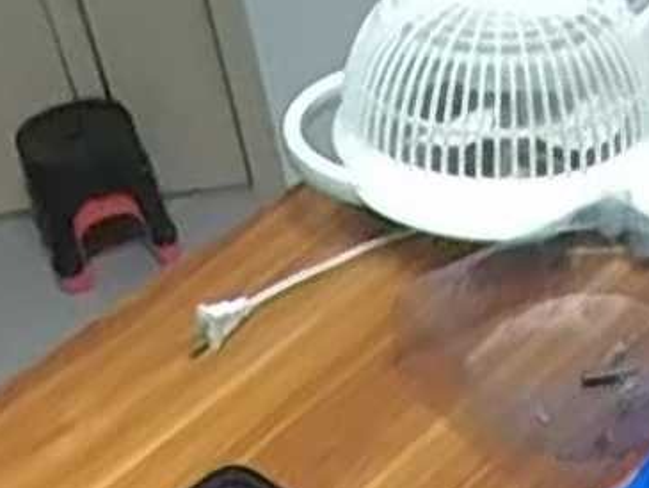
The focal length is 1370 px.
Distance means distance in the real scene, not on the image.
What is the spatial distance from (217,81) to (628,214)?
2.10 metres

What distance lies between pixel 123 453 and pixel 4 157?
2.20 m

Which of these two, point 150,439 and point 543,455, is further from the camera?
point 150,439

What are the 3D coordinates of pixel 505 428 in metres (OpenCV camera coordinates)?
(0.099, 0.101, 0.744)

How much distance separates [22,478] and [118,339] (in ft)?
0.44

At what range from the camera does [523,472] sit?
2.384 ft

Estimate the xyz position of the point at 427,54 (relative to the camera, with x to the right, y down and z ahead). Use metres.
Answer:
(0.067, -0.122, 0.890)

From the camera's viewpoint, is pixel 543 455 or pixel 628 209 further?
pixel 628 209

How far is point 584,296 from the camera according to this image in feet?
2.76

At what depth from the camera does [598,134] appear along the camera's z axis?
0.89m

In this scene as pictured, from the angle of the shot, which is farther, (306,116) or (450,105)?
(306,116)

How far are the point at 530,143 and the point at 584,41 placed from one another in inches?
3.05

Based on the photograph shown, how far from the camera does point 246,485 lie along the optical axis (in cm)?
66.7

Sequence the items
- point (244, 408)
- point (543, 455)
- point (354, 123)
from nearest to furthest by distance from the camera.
point (543, 455), point (244, 408), point (354, 123)

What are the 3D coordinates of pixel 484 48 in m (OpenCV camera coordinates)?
(0.103, -0.125, 0.881)

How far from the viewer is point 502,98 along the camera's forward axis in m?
0.88

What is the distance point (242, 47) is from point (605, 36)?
1.95 metres

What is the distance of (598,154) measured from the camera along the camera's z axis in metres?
0.89

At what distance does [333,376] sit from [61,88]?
215.7 cm

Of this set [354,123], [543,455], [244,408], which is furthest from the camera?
[354,123]

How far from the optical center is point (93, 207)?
2452 mm

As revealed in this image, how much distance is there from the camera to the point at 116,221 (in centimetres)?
243.2

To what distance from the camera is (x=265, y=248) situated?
0.98 m
